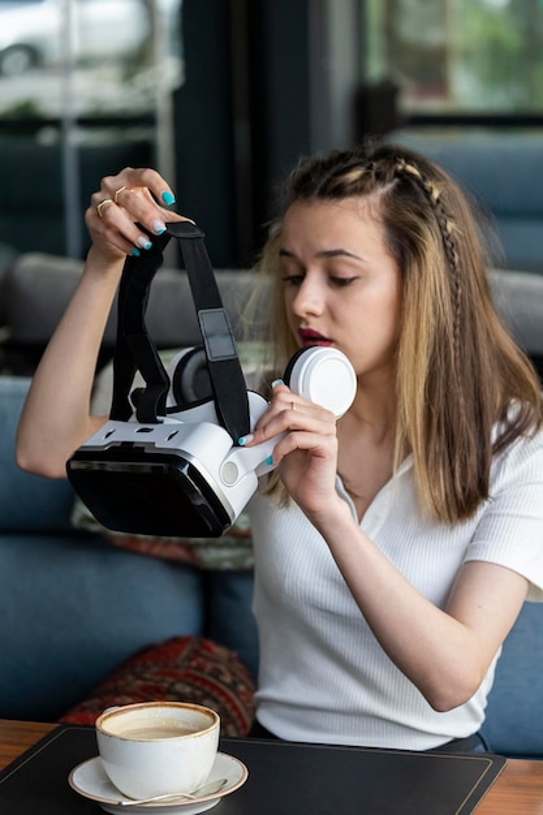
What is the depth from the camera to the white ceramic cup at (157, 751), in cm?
173.4
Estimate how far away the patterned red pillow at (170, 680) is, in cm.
264.1
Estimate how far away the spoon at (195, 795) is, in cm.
173.6
